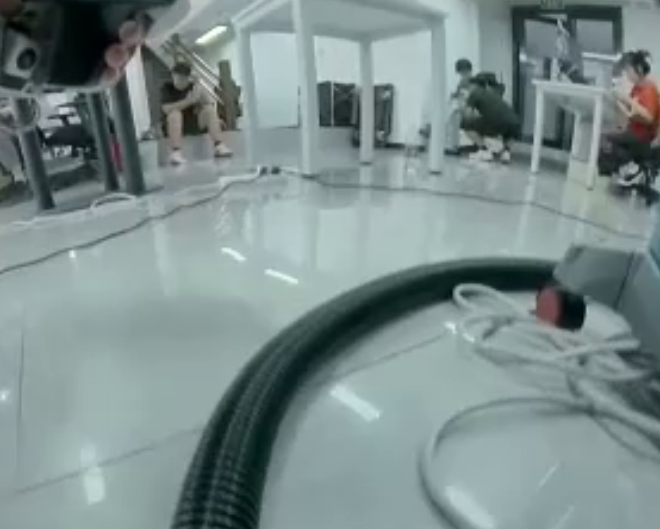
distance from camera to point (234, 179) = 1350 millimeters
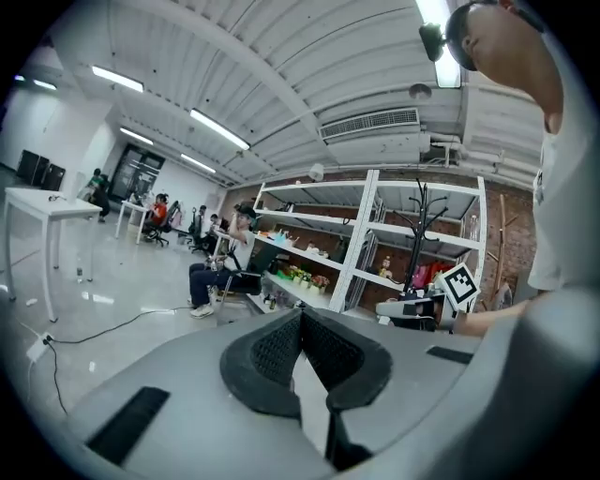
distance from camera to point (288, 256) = 2474 millimeters
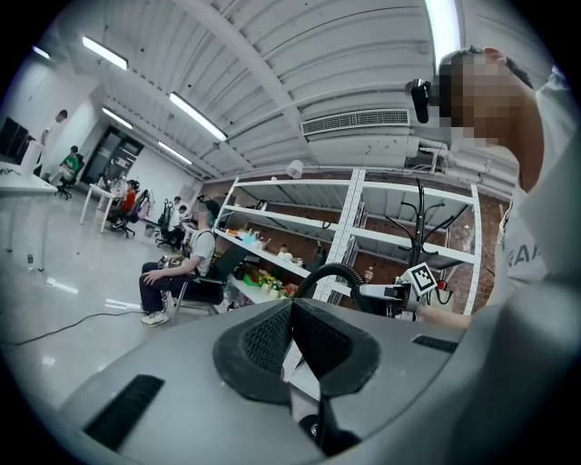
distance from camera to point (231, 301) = 1485 millimeters
